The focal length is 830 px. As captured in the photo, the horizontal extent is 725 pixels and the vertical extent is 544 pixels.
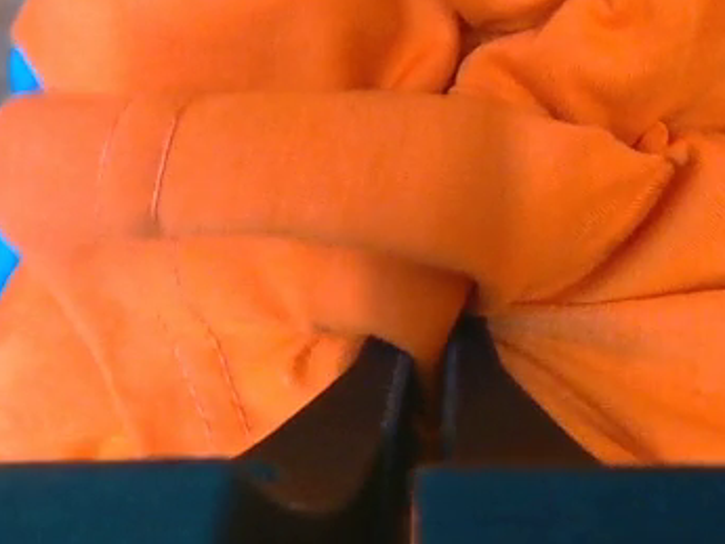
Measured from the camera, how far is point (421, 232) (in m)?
0.109

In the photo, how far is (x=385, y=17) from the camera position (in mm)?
118

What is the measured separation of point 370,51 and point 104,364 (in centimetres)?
6.0

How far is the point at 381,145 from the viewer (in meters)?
0.109

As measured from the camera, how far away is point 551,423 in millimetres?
90

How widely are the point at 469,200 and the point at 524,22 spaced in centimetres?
3.0

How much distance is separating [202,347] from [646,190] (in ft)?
0.222

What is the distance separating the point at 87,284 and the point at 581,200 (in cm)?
7.2

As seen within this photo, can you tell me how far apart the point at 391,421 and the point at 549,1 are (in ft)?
0.206

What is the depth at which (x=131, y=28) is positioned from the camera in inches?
4.57

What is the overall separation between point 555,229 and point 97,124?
65mm

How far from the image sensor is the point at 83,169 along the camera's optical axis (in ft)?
0.388

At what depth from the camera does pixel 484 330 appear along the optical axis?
0.415ft

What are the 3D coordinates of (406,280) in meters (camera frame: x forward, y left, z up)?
(0.114, -0.006, -0.001)

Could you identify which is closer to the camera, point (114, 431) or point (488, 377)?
point (488, 377)

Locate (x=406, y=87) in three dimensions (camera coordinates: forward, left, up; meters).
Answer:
(0.120, -0.007, 0.027)

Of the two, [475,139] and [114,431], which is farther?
[114,431]

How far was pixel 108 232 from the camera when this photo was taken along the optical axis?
0.119m

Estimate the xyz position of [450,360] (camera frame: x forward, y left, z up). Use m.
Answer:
(0.114, -0.012, -0.012)

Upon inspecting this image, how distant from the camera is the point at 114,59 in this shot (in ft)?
0.387
